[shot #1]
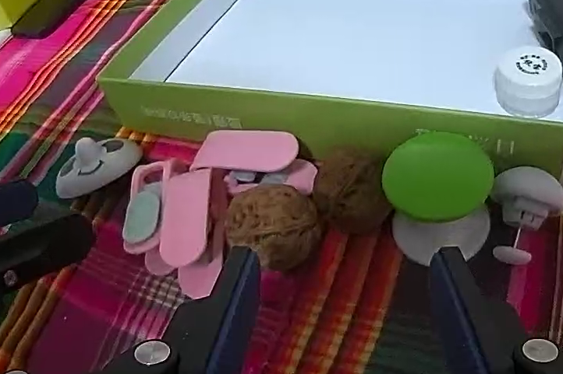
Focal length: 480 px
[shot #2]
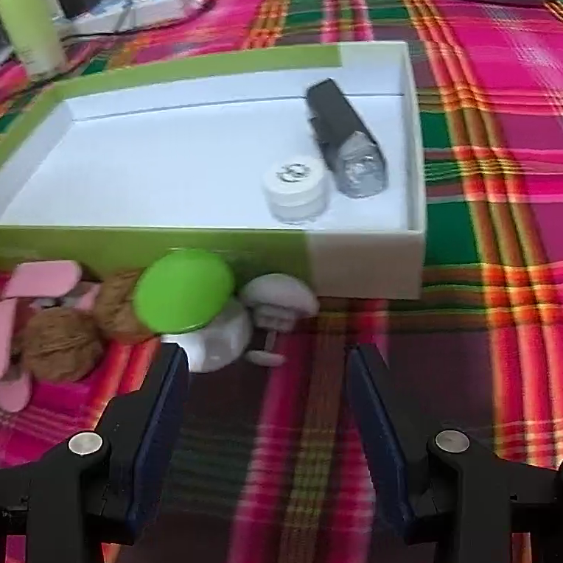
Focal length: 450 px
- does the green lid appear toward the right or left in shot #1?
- Right
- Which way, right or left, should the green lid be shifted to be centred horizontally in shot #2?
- Right
